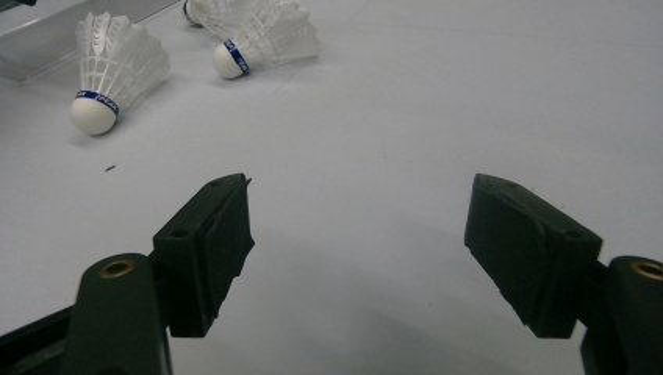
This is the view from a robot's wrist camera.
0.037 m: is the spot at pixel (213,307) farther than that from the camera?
yep
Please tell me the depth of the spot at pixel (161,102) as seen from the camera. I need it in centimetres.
approx. 25.4 cm
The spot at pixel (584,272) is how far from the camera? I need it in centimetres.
approx. 6.8 cm
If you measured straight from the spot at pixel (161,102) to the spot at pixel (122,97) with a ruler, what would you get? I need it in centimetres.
approx. 2.6 cm
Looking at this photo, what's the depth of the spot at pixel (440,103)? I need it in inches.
approx. 8.6 in
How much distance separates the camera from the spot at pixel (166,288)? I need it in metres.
approx. 0.069 m
